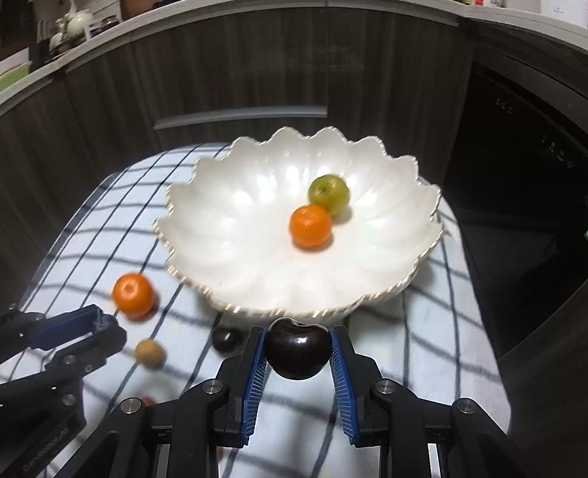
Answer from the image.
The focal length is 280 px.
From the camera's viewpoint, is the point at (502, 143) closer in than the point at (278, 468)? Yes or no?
No.
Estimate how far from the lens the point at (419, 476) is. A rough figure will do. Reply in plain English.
The depth is 39 millimetres.
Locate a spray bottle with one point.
This photo doesn't show any spray bottle.
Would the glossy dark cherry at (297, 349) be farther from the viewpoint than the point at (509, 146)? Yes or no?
No.
